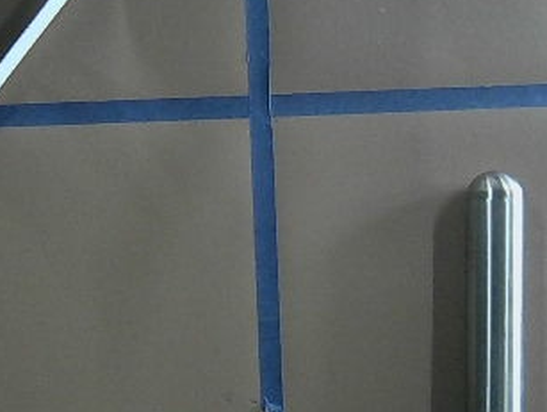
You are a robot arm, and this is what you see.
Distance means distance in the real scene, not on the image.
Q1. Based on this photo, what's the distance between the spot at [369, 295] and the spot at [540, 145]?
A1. 3.9 inches

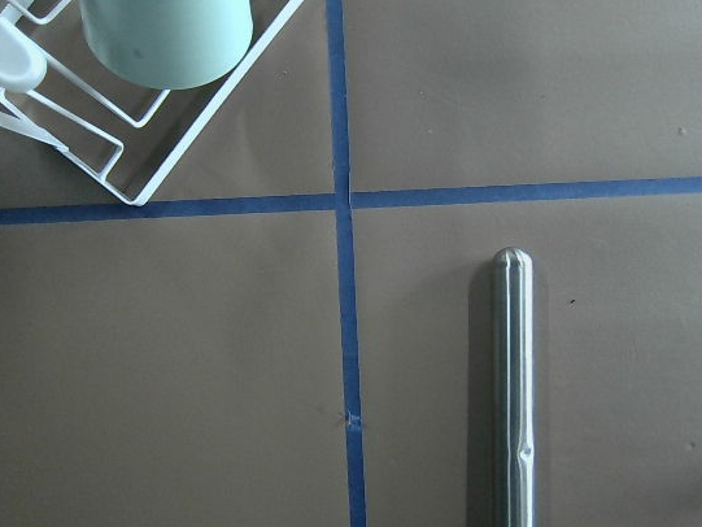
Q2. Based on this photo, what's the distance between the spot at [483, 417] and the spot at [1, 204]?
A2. 12.4 inches

